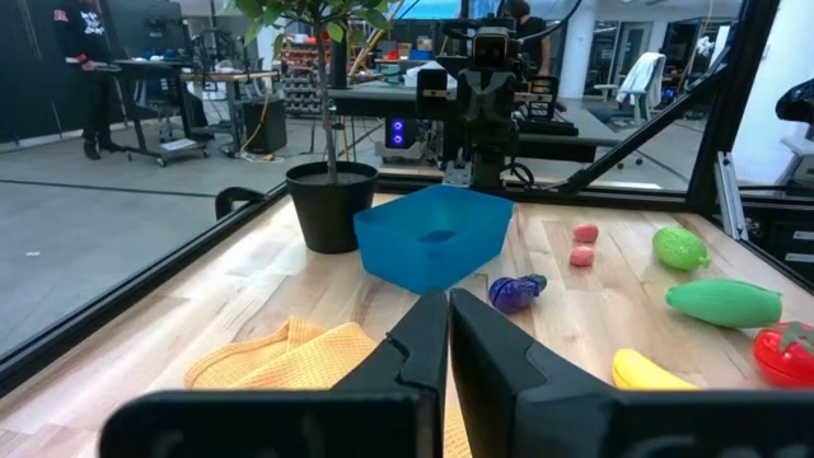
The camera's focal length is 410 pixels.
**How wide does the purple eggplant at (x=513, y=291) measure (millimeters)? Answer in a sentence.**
I'd say 34 mm.

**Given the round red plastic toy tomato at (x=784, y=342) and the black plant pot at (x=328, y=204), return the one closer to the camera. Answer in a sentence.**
The round red plastic toy tomato is closer.

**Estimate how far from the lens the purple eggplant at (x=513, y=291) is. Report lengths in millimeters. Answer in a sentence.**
It's about 442 mm away.

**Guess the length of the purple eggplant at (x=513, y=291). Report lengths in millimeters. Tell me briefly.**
59 mm.

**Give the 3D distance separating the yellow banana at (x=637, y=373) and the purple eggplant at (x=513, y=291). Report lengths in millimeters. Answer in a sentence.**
My estimate is 150 mm.

